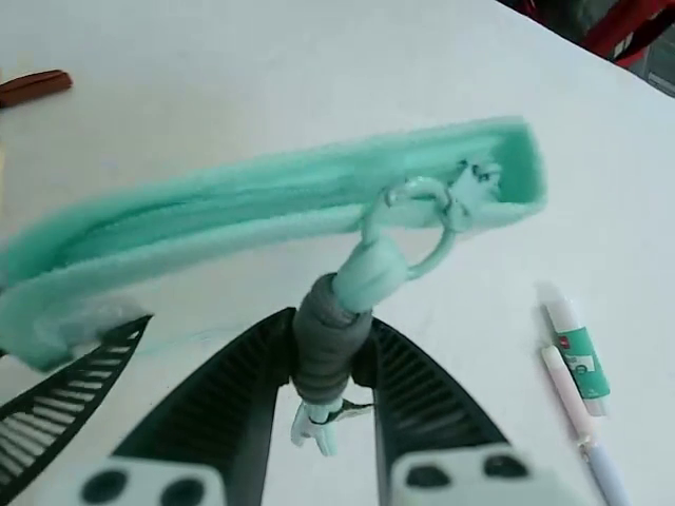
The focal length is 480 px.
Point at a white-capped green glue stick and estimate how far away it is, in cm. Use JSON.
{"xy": [573, 339], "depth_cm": 35.0}
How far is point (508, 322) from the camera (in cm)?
35.0
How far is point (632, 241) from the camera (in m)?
0.378
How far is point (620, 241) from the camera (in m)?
0.376
